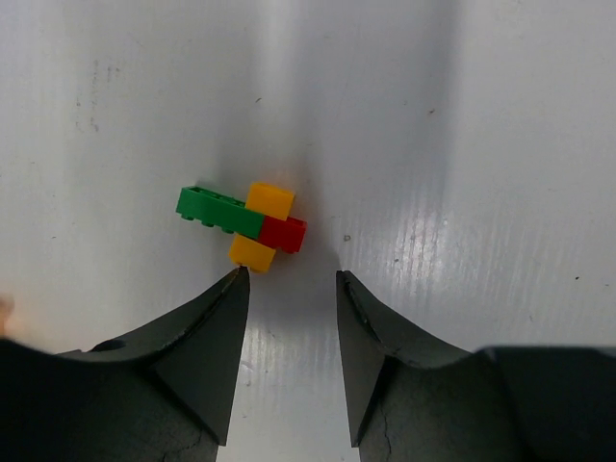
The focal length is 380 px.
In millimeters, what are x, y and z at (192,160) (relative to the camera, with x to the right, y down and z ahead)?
(-46, -29, 149)

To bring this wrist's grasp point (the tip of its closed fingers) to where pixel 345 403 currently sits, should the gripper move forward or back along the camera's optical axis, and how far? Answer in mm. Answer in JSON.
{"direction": "forward", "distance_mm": 18}

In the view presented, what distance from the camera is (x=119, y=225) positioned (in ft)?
0.506

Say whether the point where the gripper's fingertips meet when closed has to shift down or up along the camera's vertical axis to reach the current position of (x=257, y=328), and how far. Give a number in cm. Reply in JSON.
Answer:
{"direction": "down", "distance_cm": 2.3}

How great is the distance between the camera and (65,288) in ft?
0.521

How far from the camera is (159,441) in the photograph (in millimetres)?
71

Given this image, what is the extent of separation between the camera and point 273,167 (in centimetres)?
15.0

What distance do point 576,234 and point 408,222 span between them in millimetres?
70

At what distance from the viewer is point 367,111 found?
0.146 metres

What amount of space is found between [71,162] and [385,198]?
0.416ft

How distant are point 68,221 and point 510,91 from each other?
0.184 metres

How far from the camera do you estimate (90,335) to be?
0.533 ft

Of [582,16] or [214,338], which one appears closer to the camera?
[214,338]

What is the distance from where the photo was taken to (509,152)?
14.8 cm

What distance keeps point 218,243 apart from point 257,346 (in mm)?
48

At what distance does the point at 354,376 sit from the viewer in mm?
105

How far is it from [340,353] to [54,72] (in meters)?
0.161

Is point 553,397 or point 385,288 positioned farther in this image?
point 385,288

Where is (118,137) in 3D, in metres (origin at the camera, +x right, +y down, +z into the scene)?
(-0.074, -0.038, 0.148)

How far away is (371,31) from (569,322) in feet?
0.480

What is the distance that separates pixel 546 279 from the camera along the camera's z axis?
15.7cm

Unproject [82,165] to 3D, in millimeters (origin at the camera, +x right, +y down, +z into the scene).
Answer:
(-90, -27, 150)

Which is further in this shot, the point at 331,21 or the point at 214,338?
the point at 331,21

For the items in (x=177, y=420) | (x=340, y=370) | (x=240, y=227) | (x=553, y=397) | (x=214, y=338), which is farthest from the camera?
(x=340, y=370)

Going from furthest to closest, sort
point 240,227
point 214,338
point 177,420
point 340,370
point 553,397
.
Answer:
point 340,370 → point 240,227 → point 214,338 → point 177,420 → point 553,397

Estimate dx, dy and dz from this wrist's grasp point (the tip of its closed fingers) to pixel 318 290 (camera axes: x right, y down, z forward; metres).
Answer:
(0.011, 0.006, 0.009)

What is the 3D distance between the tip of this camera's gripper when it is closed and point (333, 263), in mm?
19
